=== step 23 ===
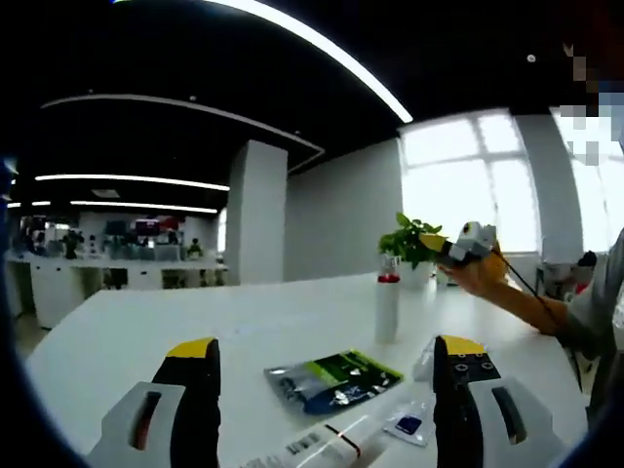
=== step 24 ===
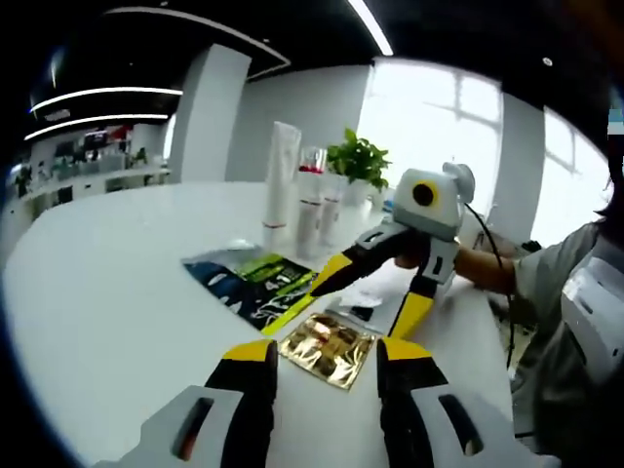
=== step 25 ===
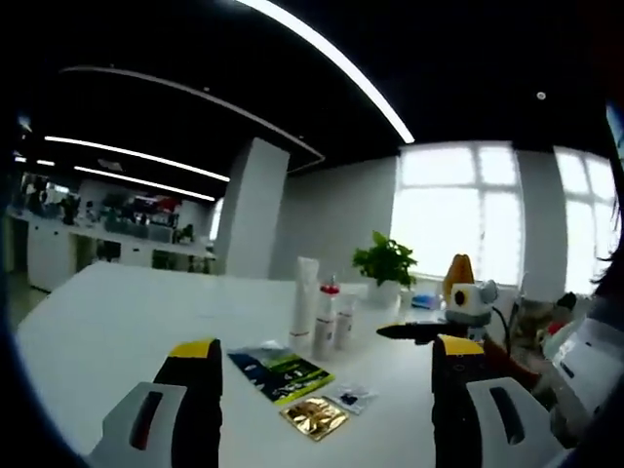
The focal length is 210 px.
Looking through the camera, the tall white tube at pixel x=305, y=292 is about 0.395 m away.
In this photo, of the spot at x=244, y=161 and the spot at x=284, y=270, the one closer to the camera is the spot at x=244, y=161.
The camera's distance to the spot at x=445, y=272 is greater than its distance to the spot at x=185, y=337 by 1.764 m.
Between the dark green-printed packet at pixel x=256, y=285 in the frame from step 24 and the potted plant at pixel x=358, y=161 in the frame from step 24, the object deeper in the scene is the potted plant.
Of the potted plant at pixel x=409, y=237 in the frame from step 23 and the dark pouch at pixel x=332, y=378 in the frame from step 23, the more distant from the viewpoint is the potted plant.
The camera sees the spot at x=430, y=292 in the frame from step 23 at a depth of 0.799 m.
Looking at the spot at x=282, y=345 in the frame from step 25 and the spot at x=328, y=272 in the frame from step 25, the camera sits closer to the spot at x=282, y=345 in the frame from step 25.
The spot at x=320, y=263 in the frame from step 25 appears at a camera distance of 3.192 m.
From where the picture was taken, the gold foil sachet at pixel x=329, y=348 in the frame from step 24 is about 0.152 m away.
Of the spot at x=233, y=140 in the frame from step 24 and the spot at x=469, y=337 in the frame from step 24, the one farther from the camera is the spot at x=233, y=140 in the frame from step 24.
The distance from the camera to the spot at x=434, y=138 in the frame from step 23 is 2.137 m.
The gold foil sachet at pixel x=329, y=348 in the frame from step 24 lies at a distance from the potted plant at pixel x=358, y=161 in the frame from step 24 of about 0.924 m.
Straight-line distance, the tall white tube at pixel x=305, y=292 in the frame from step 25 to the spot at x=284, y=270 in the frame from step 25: 3.393 m.
